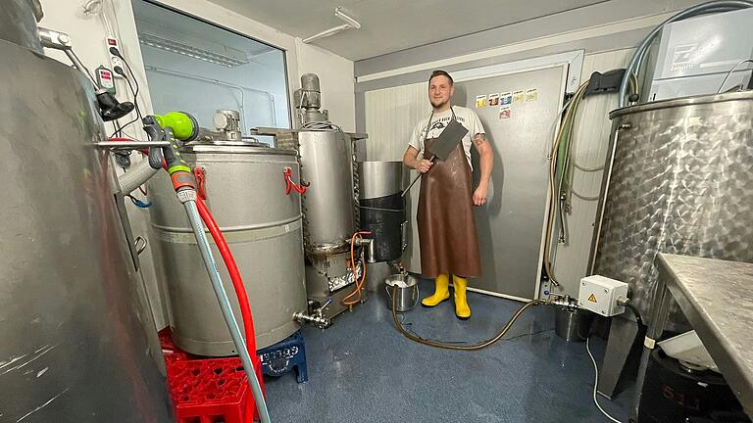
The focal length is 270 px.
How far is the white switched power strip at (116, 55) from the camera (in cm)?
121.6
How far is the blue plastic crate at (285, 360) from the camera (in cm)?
124.1
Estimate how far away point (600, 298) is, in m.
1.028
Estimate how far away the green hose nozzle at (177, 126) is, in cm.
75.8
